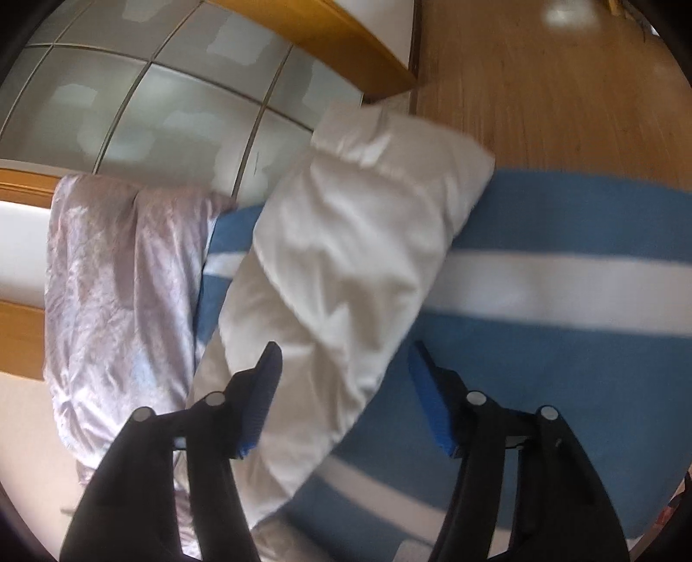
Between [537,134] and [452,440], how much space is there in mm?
1020

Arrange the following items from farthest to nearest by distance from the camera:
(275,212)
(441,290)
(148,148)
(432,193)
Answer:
(148,148) → (275,212) → (441,290) → (432,193)

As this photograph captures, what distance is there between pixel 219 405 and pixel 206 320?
30.4cm

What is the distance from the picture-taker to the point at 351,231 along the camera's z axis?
0.376 feet

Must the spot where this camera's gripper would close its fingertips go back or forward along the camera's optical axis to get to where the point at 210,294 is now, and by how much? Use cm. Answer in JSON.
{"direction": "forward", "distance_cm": 20.3}

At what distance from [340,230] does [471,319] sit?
2.76 inches

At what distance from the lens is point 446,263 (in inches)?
4.50

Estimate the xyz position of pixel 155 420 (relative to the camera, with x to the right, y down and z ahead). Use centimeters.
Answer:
(-6.1, 4.5, 6.1)

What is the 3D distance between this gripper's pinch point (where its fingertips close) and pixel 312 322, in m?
0.025

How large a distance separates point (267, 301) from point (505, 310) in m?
0.139

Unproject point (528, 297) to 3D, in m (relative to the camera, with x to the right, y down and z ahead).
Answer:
(0.072, 0.006, 0.087)

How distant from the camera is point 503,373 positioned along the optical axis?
89 mm

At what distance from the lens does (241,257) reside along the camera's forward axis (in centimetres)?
27.3

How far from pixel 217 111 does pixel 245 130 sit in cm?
13.7

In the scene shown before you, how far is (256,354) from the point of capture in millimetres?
166

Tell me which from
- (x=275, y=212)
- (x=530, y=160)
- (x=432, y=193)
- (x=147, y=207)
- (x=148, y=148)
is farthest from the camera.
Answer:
(x=530, y=160)

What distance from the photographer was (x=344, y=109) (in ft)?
0.397

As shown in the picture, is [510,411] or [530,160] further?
[530,160]

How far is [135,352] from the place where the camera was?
28.6 cm

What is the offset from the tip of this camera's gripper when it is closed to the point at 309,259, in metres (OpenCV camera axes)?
(-0.020, -0.048, 0.008)

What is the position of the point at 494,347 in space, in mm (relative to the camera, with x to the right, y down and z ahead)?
(61, 26, 94)

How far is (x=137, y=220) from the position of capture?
312mm

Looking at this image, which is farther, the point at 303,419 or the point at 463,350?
the point at 303,419

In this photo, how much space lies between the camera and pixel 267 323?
0.540ft

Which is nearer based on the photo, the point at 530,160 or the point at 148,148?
the point at 148,148

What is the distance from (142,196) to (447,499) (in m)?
0.513

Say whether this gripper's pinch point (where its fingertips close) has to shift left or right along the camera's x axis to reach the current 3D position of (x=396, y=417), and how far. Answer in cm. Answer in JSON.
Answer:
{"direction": "right", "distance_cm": 2.5}
